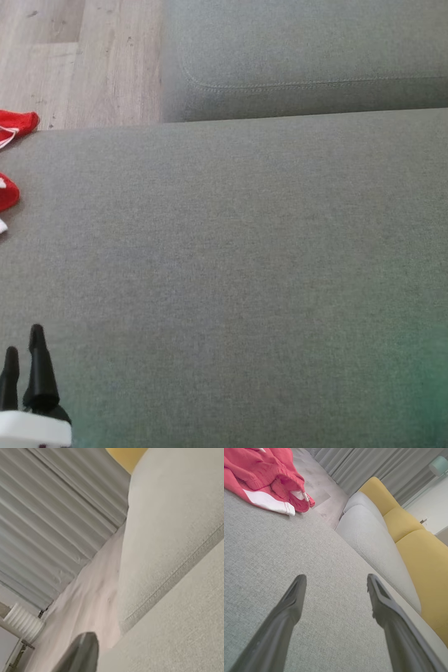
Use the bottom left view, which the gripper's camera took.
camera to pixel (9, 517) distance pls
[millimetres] About 4121 mm
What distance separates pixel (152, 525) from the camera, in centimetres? About 83 cm
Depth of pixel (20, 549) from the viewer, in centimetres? About 424 cm
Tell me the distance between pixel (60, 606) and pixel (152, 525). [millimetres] About 2986 mm
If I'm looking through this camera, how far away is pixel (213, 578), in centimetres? About 36 cm
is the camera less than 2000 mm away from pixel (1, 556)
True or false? False
